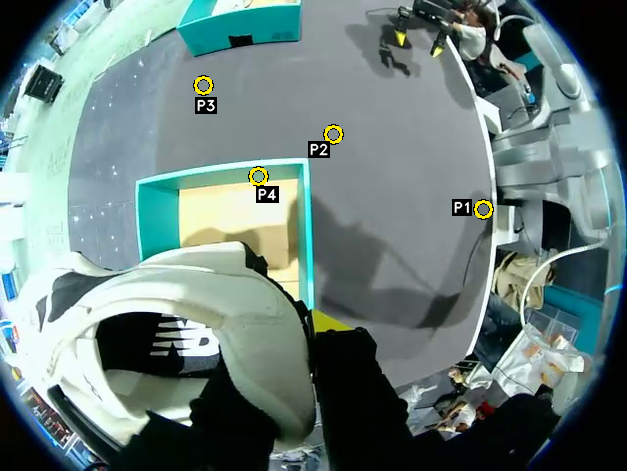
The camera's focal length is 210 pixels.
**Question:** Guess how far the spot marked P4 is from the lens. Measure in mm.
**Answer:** 360 mm

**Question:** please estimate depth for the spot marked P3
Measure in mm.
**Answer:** 371 mm

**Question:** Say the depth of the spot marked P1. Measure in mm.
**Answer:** 464 mm

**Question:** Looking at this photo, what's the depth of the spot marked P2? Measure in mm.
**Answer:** 413 mm

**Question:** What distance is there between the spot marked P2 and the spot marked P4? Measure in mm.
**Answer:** 194 mm

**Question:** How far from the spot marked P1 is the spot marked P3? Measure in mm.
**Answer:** 862 mm

